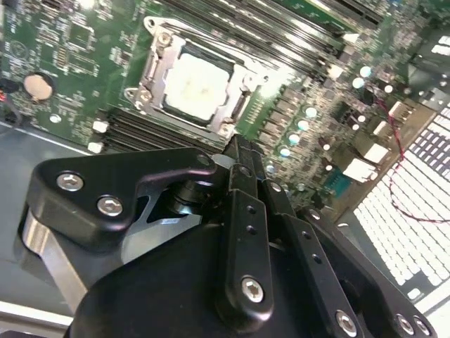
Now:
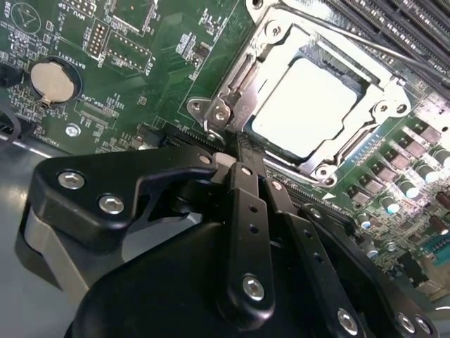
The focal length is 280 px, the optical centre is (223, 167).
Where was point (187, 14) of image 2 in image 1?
[112, 35]
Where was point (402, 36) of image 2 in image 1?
[248, 32]
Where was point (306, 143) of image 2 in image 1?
[206, 109]
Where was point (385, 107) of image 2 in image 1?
[250, 78]
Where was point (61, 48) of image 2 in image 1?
[41, 66]
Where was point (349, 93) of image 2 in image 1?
[223, 71]
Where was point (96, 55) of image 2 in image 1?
[62, 67]
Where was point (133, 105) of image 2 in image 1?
[91, 97]
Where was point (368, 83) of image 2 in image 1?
[234, 64]
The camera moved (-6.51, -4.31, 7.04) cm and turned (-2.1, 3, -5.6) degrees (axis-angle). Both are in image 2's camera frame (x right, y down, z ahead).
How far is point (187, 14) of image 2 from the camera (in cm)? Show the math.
Same point in image 1: (112, 35)
Lens distortion: small
Corrected for the turn = (112, 35) rotated by (2.1, -3, 5.6) degrees = (107, 8)
Parallax in x = 107 - 187 = -80 px
Pixels from centre = 107 - 223 = -116 px
Depth = (focal length · move right - pixels from centre · move ahead) / parallax = (280 · (-6.51) - (-116) · 7.04) / (-80) = (-1822.8 - (-816.64)) / (-80) = -1006.16 / (-80) = 12.6 cm
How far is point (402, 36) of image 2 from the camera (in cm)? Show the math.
Same point in image 1: (248, 32)
Lens distortion: small
Corrected for the turn = (248, 32) rotated by (2.1, -3, 5.6) degrees = (247, 22)
Parallax in x = 247 - 402 = -155 px
Pixels from centre = 247 - 223 = 24 px
Depth = (focal length · move right - pixels from centre · move ahead) / parallax = (280 · (-6.51) - 24 · 7.04) / (-155) = (-1822.8 - 168.96) / (-155) = -1991.76 / (-155) = 12.9 cm
